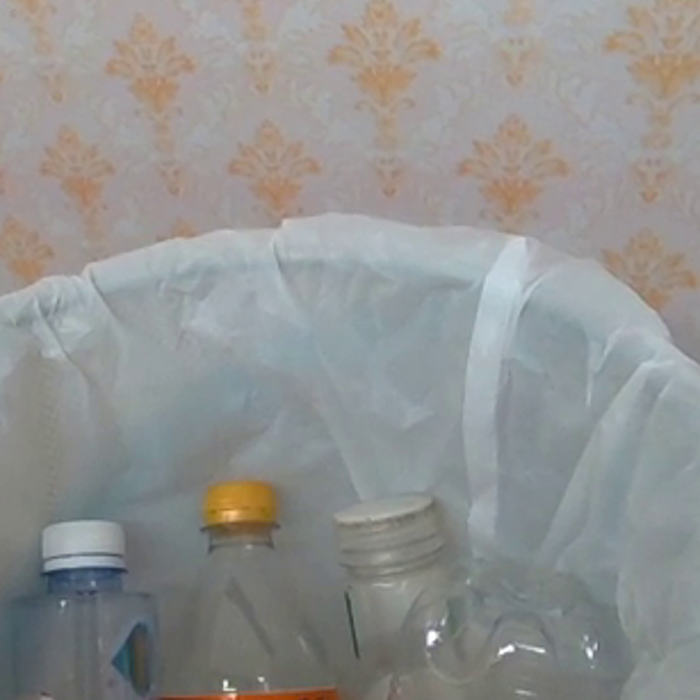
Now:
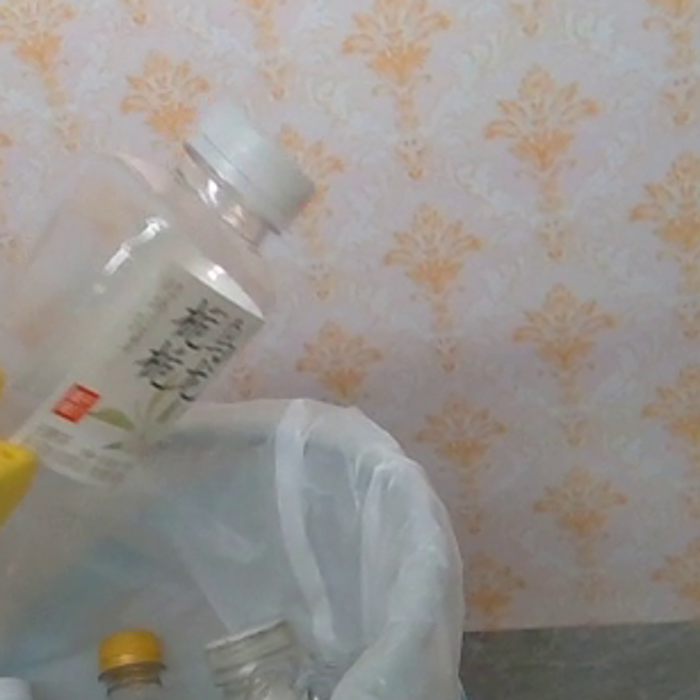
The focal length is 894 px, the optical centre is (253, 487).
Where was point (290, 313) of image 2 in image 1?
[467, 100]
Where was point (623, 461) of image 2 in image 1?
out of view
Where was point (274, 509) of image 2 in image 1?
[465, 379]
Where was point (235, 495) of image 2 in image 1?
[414, 351]
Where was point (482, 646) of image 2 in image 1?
hidden
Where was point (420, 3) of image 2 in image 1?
out of view
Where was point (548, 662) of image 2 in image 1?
hidden
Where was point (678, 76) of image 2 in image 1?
out of view
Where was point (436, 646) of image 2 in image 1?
out of view
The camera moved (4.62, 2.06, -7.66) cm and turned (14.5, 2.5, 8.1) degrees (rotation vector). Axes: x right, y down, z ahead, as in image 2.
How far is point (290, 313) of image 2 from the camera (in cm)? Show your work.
Same point in image 1: (467, 100)
Lens distortion: small
Without the rotation = (467, 100) rotated by (-14.5, -2.5, -8.1) degrees = (375, 327)
Shift in x = 375 - 290 = 85 px
Pixels from centre = 375 - 253 = 122 px
Depth = (focal length · move right - pixels from centre · move ahead) / shift = (894 · 4.62 - 122 · (-7.66)) / 85 = (4130.28 - (-934.52)) / 85 = 5064.8 / 85 = 59.6 cm
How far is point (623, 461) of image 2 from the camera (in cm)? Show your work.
Same point in image 1: out of view, so can't triangulate
Depth by eye ≈ 57.7 cm
